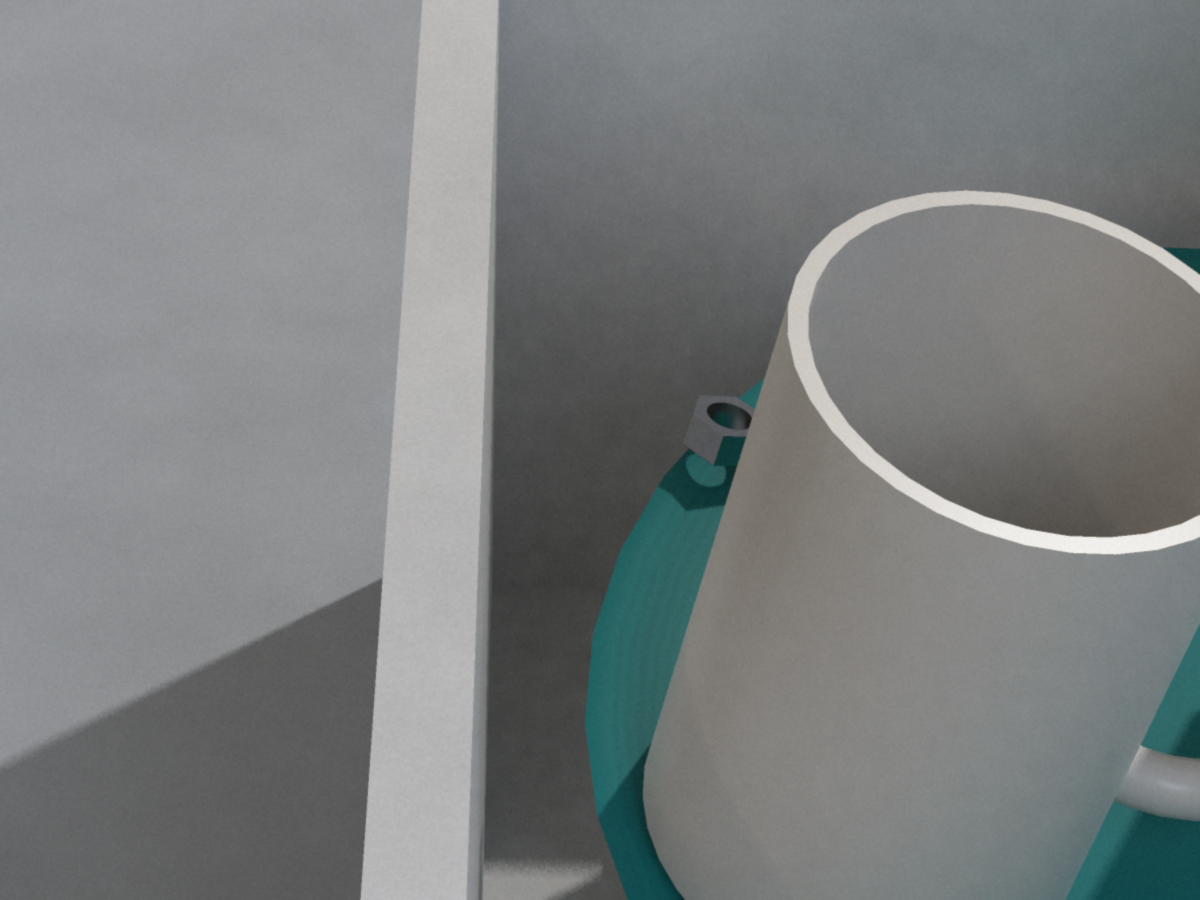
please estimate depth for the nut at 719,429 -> 57.0 cm
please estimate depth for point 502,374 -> 65.6 cm
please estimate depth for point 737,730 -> 48.0 cm
